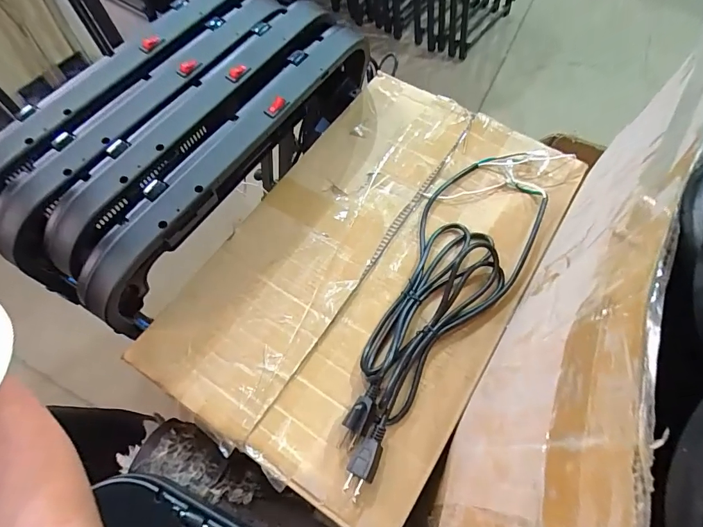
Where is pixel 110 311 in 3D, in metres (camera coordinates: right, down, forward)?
(-0.244, 0.049, 0.415)

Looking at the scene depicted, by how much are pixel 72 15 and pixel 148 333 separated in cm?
213.7

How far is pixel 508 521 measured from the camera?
0.242 m

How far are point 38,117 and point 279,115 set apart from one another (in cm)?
26.3

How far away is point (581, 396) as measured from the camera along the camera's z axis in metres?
0.210

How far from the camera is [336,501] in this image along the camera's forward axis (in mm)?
393

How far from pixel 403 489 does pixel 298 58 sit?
0.494m

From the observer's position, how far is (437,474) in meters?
0.436

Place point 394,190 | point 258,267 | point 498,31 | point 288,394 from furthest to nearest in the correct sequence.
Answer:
point 498,31 > point 394,190 > point 258,267 > point 288,394

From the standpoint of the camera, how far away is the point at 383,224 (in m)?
0.535

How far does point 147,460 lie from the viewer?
472 millimetres

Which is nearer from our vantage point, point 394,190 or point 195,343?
point 195,343

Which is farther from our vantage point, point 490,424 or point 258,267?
point 258,267

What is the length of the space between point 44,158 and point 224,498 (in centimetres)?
41.1

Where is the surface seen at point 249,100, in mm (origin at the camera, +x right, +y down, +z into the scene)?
(-115, -185, 466)

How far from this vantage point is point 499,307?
0.479 metres

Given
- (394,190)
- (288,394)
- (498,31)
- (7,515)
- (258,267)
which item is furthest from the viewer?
(498,31)

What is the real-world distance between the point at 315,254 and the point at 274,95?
19.1cm

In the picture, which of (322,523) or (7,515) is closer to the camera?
(7,515)

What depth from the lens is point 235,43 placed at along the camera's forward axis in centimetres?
51.7

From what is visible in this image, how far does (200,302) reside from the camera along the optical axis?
0.486 metres

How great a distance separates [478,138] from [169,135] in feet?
1.324

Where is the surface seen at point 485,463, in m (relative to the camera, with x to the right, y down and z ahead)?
(0.101, 0.151, 0.309)
